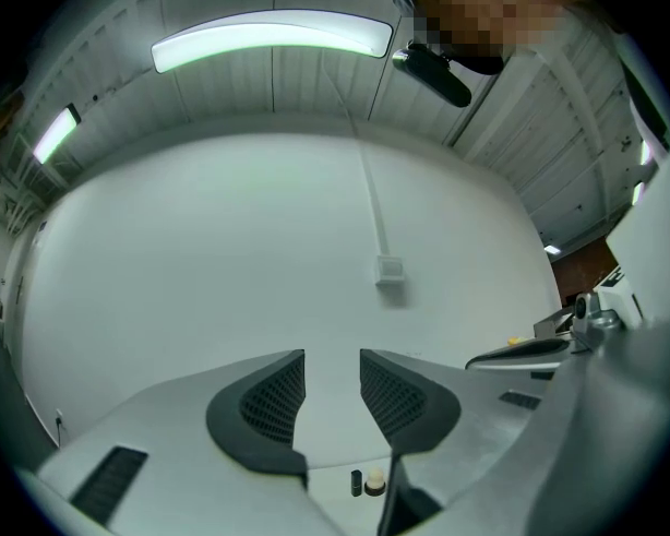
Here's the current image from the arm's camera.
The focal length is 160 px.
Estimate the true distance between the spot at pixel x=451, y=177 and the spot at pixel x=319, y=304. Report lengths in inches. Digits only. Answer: 46.4
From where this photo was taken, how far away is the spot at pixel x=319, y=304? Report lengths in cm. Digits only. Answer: 46.0
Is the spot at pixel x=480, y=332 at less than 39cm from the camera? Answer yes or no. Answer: No
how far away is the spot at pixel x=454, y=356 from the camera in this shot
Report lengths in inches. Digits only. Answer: 17.9
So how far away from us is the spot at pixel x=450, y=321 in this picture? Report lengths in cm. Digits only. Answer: 50.3
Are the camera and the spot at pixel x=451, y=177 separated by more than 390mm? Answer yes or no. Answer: Yes
